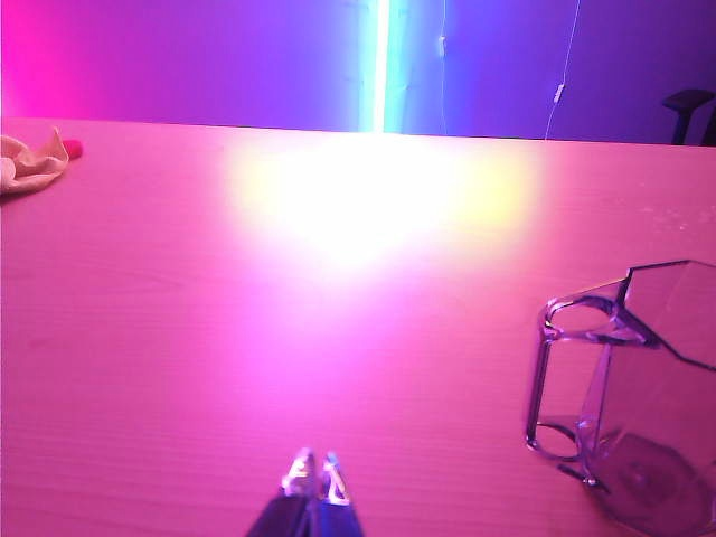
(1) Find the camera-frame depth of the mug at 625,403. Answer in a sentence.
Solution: The distance between the lens and the mug at 625,403 is 7.8 inches.
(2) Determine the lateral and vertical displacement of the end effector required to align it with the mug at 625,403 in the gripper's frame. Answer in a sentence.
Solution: In the end effector's frame, pointing the fingers straight at the mug at 625,403 calls for a shift of 4.3 inches right and 2.4 inches down.
